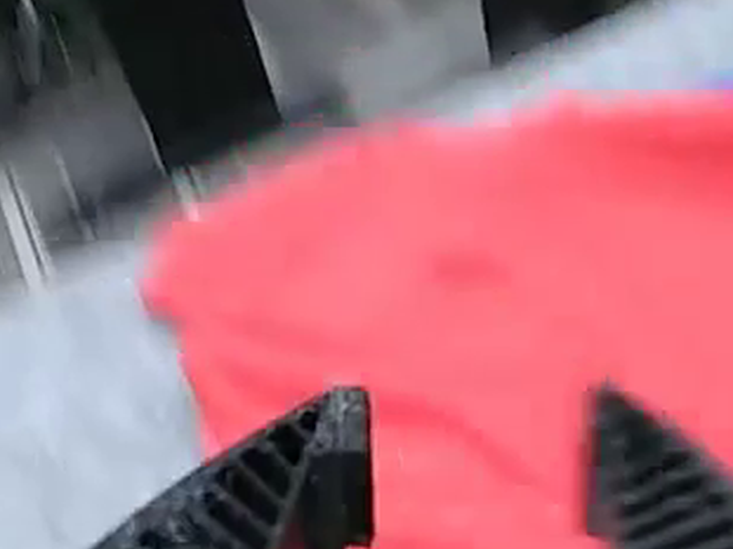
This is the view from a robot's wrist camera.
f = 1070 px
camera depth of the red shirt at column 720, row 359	36.0 centimeters
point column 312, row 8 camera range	163.0 centimeters
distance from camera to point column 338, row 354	40.5 centimeters
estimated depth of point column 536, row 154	43.5 centimeters
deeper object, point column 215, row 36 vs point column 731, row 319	point column 215, row 36
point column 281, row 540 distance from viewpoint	10.4 centimeters
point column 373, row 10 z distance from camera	159.5 centimeters
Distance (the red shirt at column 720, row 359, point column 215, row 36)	110.0 centimeters
